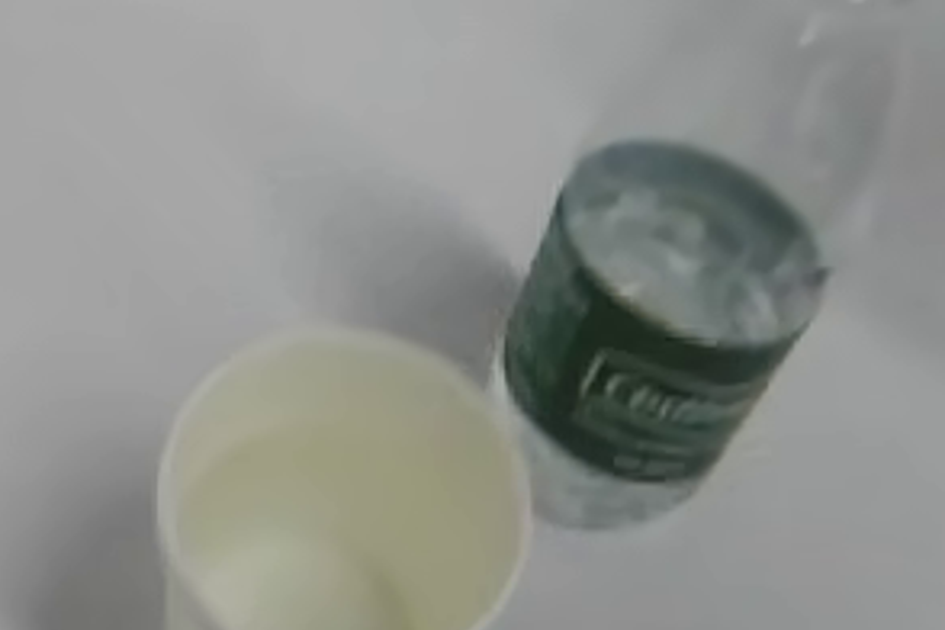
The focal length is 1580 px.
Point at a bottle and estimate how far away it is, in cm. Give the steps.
Pixel: (699, 229)
Opposite edges: (627, 100), (847, 247)
Size in the image = √((847 − 627)² + (247 − 100)²) = 265 px
Physical size ≈ 5.5 cm
Distance = focal length × physical size / size in the image = 1580 × 5.5 / 265 = 32.8 cm
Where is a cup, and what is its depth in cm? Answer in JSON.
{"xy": [342, 509], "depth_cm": 34.6}
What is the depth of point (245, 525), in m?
0.35
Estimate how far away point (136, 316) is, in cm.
42.2
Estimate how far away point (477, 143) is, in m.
0.48
